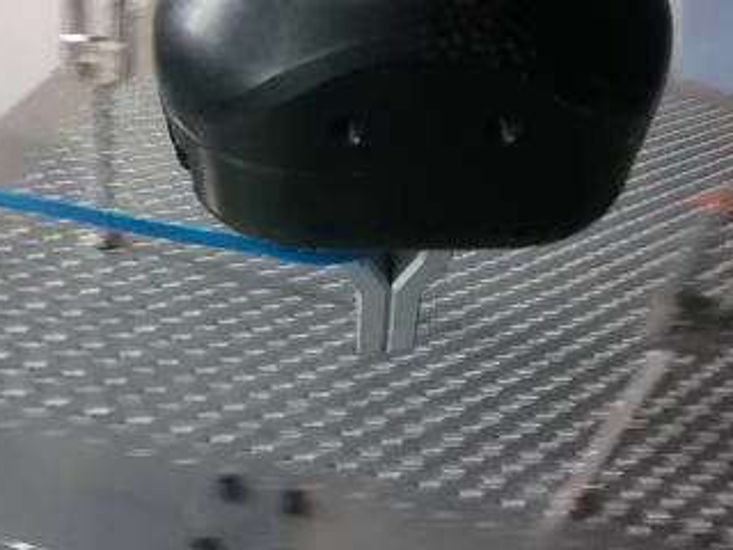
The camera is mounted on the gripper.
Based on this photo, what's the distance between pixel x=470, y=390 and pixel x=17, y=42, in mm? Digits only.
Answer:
1348
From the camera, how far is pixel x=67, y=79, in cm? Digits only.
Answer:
58.4
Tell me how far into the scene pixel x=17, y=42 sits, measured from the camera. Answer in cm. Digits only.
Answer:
137.0
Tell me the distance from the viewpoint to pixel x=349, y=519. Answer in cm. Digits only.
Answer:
30.5
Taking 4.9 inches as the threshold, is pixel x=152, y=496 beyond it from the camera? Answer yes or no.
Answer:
yes
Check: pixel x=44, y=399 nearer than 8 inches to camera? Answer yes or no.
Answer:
no
